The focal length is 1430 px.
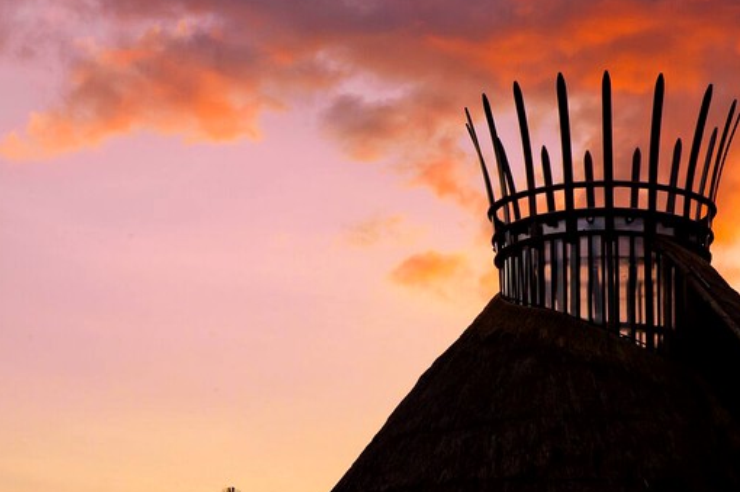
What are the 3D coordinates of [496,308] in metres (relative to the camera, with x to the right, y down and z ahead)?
(2.09, 1.03, 23.46)

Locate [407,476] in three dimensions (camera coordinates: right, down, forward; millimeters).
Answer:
(525, 3270, 20160)

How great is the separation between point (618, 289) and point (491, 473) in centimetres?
434

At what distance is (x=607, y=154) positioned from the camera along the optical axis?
22262 mm

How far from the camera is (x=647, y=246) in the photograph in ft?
72.8

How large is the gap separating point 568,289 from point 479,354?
172 cm

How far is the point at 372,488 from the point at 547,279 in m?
4.52

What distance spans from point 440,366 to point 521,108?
439 cm

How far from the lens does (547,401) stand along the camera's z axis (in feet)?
65.8

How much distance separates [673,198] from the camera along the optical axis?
2276 cm

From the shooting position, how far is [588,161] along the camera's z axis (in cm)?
2240

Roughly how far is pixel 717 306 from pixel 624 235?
9.05ft

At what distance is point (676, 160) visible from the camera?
22751 millimetres

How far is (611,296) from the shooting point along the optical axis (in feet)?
72.0

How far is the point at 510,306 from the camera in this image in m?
23.1

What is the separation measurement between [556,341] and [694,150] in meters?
4.19

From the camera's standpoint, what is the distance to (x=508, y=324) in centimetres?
2256

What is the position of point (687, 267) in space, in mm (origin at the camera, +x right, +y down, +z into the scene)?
(4718, 325, 21274)
